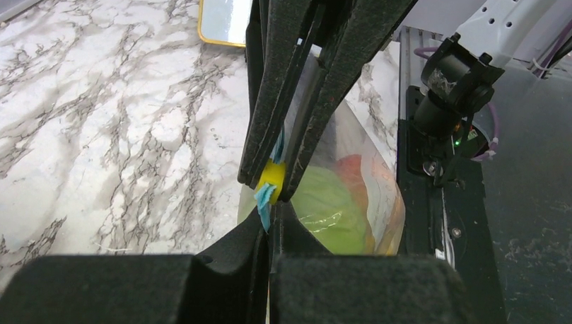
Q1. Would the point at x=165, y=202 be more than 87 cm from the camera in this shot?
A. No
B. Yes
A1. A

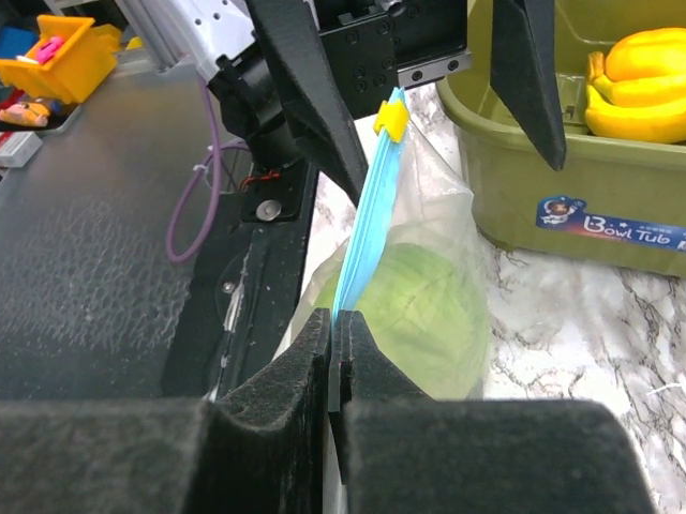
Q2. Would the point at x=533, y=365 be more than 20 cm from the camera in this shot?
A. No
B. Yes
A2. B

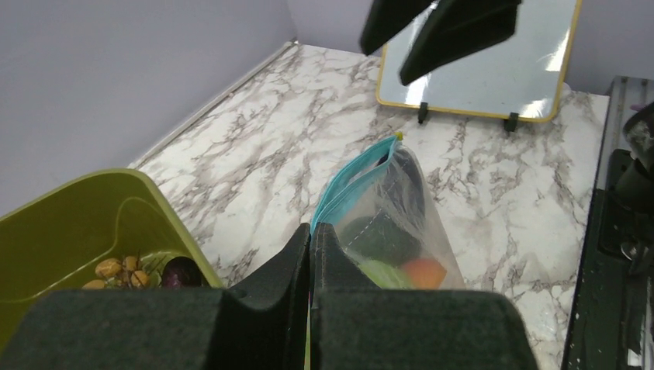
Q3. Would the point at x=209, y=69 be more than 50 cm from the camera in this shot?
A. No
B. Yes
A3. B

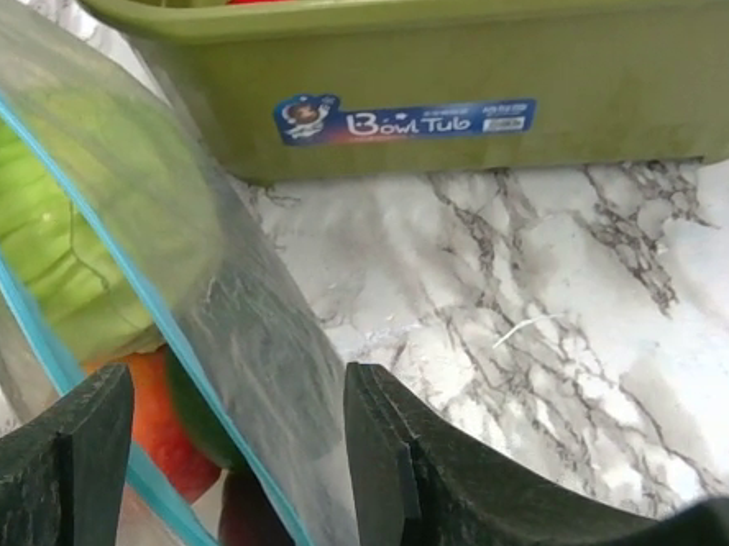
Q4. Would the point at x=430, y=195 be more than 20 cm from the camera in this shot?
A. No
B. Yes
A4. B

